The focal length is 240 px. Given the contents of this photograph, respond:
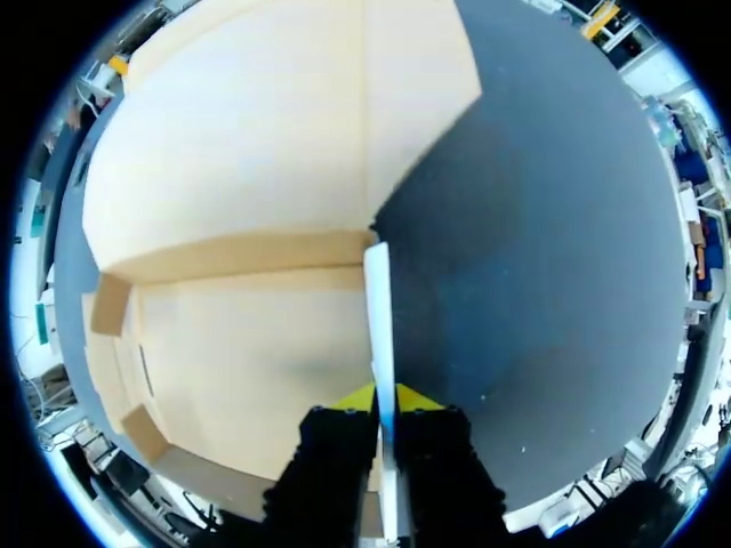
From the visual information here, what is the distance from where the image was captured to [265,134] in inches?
3.91

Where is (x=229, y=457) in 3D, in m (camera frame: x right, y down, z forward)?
(-0.106, 0.115, 0.111)

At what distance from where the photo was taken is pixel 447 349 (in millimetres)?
113

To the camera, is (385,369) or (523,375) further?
(523,375)

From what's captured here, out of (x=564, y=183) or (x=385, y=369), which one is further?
(x=564, y=183)

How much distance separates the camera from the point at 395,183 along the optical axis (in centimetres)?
10.8

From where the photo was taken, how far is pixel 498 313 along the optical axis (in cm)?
11.2

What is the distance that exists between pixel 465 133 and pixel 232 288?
151 millimetres

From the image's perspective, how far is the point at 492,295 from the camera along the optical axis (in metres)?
0.111

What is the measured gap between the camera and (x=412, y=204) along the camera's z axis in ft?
0.358

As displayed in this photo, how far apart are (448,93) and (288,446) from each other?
0.235 meters

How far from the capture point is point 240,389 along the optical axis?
0.110m

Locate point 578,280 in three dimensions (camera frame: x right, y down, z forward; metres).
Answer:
(0.122, -0.008, 0.112)

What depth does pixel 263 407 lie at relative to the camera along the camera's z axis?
4.34 inches

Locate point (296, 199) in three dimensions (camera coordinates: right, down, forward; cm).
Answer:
(-4.0, -4.4, 10.1)

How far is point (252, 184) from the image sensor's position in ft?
0.327

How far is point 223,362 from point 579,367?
0.732 ft

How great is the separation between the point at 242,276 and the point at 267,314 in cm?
2.3

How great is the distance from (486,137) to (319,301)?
0.423 ft

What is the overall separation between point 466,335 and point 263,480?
160mm
